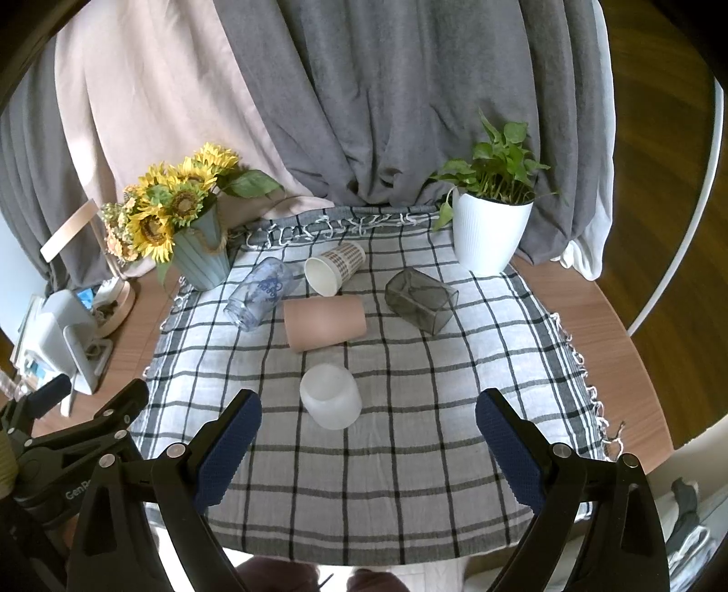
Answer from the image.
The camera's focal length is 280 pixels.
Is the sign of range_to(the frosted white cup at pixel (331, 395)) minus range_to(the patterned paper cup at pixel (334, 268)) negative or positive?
Negative.
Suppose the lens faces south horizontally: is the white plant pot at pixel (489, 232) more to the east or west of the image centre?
West.
